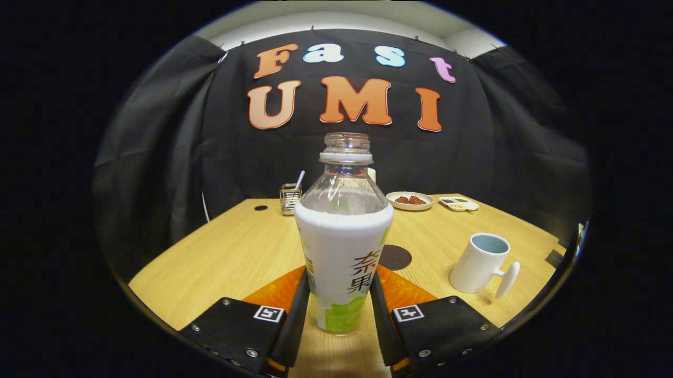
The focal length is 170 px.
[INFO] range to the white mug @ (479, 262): 16 cm
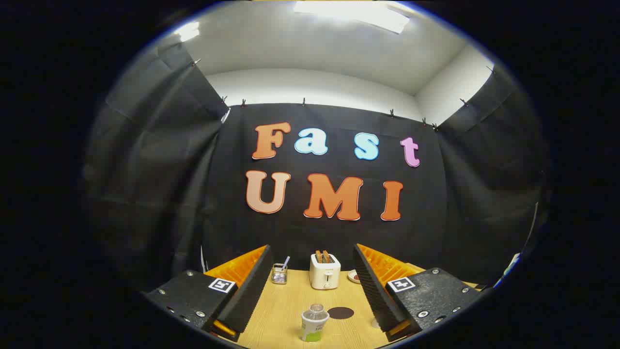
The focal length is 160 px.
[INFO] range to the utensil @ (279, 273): 59 cm
